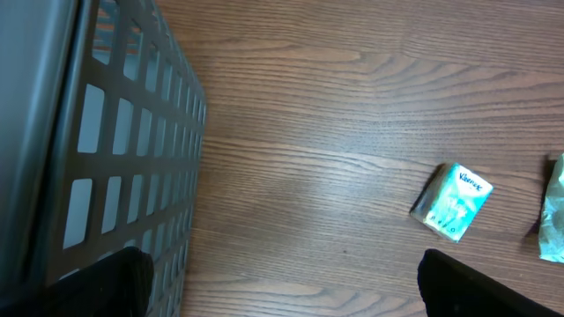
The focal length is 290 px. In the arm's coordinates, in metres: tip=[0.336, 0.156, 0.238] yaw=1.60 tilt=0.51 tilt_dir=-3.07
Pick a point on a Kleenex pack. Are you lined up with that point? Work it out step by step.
Kleenex pack: pixel (451, 202)
Going straight down, the gripper lands at: (286, 198)
Offset right in the image ≈ 0.177 m
Offset up in the image ≈ 0.001 m
Image right, in the arm's axes = (cos(yaw), sin(yaw)) = (cos(1.60), sin(1.60)) = (-0.029, 1.000)
Image up, in the arm's axes = (-sin(yaw), cos(yaw)) = (-1.000, -0.029)
Move = offset right × image right + offset up × image up = 0.177 × (-0.029, 1.000) + 0.001 × (-1.000, -0.029) = (-0.006, 0.177) m
New position = tip + move = (0.336, 0.156) + (-0.006, 0.177) = (0.330, 0.333) m
Length of the move = √((-0.006)² + 0.177²) = 0.177 m
Lined up (within 0.02 m)? 0.177 ≥ 0.02, so no
